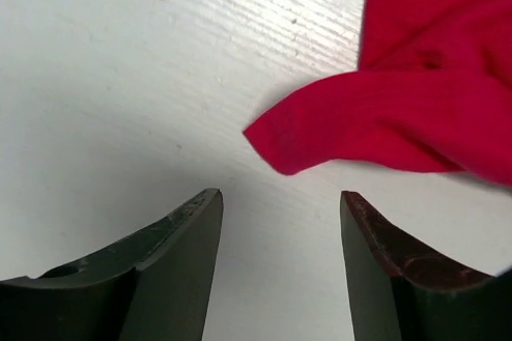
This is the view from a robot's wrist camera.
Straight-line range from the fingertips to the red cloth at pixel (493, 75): 15.5 cm.
